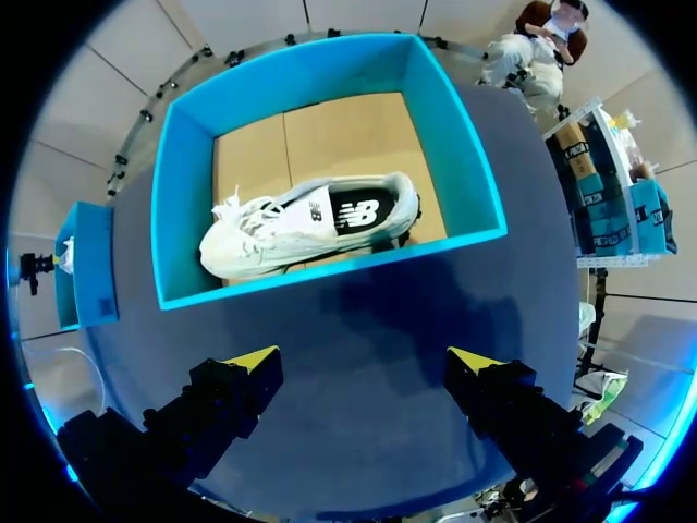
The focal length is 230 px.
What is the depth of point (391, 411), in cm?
31.9
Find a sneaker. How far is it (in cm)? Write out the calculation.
Pixel: (306, 223)
Edge pixels: (304, 183), (313, 259)
Size in the image = sqrt((313 - 304)^2 + (259 - 183)^2) = 77 px
Actual size ≈ 8.0 cm
Depth = focal length * actual size / size in the image = 230 * 8.0 / 77 = 23.9 cm
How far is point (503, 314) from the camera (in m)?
0.32
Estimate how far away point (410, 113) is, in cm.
31.9
